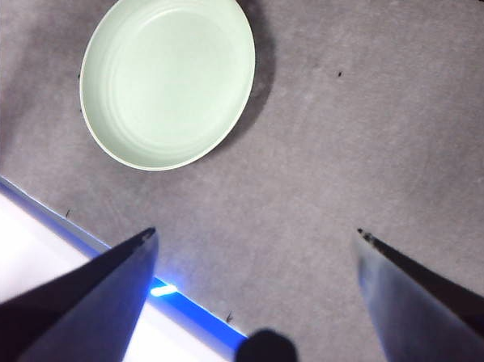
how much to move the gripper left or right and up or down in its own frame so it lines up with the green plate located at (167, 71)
Left: 4in; up: 1in
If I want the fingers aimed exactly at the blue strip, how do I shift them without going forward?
Left: 3in; down: 7in
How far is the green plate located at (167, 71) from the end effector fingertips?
12in
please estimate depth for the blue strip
14in
